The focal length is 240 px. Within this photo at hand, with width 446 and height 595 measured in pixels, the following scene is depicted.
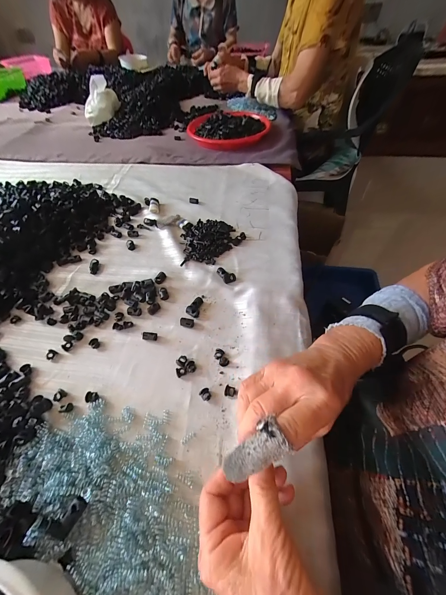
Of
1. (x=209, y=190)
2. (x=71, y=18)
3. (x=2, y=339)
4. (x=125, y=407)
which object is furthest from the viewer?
(x=71, y=18)

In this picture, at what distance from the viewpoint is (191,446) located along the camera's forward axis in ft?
0.87

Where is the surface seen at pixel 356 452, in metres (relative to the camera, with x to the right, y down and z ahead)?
(0.160, 0.185, 0.292)

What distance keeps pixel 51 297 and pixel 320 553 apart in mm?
459

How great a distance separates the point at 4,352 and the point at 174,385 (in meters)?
0.24

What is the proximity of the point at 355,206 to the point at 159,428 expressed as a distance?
1.43 m

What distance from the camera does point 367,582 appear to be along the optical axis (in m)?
0.24

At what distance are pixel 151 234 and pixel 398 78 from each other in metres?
0.69

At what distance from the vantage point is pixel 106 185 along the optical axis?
1.969 feet

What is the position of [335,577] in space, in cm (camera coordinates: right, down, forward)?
(9.5, 23.7, 20.7)

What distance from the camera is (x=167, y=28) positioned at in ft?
3.56

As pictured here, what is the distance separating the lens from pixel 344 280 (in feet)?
2.33

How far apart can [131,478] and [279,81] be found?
0.76 m

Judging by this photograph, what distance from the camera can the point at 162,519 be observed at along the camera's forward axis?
0.23 m

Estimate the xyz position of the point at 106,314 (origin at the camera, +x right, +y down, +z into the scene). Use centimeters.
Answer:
(-17.7, 2.5, 37.0)

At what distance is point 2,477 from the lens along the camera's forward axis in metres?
0.23

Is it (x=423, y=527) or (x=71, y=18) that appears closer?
(x=423, y=527)

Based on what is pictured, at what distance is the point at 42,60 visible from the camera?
117.4 cm

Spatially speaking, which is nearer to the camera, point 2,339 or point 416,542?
point 416,542

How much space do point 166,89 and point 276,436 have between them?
1.06 m

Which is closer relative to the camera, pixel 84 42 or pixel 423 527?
pixel 423 527

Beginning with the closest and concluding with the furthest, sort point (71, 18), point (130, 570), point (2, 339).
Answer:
1. point (130, 570)
2. point (2, 339)
3. point (71, 18)

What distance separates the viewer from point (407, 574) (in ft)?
0.67
